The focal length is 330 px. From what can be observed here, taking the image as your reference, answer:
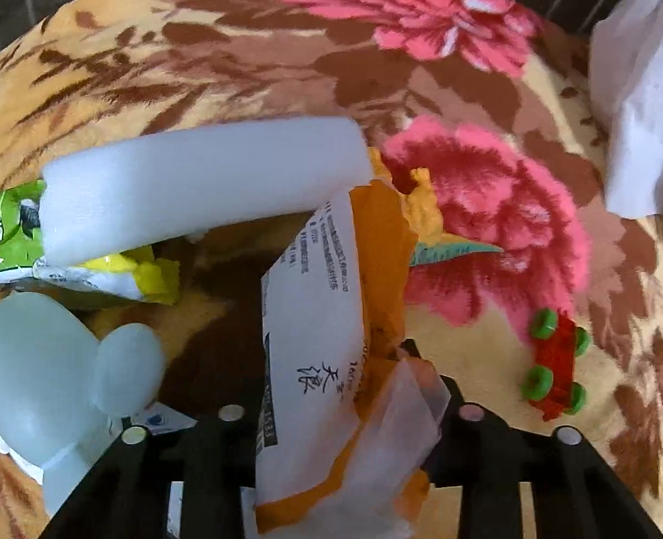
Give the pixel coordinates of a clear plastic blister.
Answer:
(44, 380)

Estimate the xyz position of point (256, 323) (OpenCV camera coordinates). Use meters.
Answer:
(-0.034, 0.024, 0.147)

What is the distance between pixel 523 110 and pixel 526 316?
22.3 centimetres

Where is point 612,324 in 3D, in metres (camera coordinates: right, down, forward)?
(0.217, 0.043, 0.187)

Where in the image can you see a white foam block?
(200, 192)

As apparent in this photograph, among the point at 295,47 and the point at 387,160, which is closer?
the point at 387,160

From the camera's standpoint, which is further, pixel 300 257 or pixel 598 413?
pixel 598 413

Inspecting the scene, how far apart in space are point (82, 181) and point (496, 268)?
20.5cm

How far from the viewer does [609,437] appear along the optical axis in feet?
0.435

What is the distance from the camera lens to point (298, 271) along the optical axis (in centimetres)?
8.8

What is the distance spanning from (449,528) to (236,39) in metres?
0.365

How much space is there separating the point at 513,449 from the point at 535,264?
165 millimetres

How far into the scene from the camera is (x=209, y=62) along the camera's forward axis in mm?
210

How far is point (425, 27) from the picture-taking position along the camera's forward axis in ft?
0.930

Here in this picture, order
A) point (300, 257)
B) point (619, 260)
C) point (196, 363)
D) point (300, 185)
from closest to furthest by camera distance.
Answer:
point (300, 257) < point (300, 185) < point (196, 363) < point (619, 260)

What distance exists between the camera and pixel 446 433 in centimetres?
7.1

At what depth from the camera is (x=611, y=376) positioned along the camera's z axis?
0.534ft

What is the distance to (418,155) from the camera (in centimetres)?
20.2

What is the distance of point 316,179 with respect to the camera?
116mm
